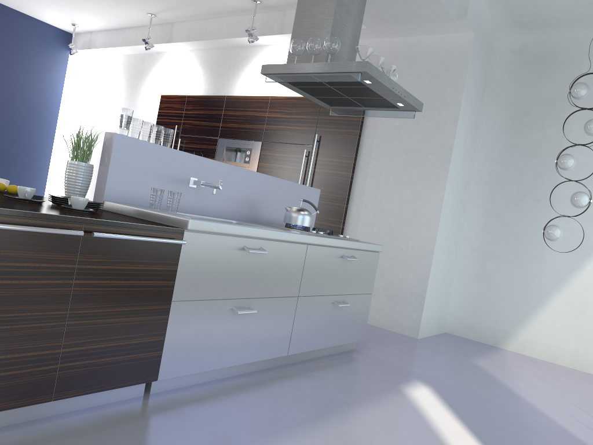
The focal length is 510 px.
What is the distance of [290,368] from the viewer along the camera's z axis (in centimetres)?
346

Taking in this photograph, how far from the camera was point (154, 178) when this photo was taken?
321 cm

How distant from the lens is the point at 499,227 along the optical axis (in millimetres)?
5772

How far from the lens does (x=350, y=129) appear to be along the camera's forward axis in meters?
5.93

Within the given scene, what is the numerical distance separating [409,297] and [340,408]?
2.69 m

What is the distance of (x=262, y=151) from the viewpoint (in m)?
6.67

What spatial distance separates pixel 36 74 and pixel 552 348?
28.7ft

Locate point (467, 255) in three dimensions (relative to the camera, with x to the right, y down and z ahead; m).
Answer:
(1.98, 0.38, 5.95)

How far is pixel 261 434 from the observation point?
7.75 ft

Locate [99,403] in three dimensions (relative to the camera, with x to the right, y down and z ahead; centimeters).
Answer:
(-90, 83, 236)

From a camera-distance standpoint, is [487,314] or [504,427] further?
[487,314]

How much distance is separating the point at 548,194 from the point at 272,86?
3.58 m

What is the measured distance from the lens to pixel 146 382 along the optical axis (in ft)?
8.14

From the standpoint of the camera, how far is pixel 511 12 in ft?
17.5

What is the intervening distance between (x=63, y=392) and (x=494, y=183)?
16.6ft

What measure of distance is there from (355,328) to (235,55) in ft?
15.1

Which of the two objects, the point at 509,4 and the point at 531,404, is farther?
the point at 509,4

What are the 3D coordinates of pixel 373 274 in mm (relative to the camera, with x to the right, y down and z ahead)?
(639, 432, 4279)

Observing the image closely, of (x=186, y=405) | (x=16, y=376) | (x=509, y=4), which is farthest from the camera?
(x=509, y=4)

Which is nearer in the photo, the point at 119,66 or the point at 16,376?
the point at 16,376

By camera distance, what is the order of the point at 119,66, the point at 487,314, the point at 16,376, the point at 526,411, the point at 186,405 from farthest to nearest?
1. the point at 119,66
2. the point at 487,314
3. the point at 526,411
4. the point at 186,405
5. the point at 16,376

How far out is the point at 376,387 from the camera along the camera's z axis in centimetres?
338

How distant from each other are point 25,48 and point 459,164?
24.0 feet
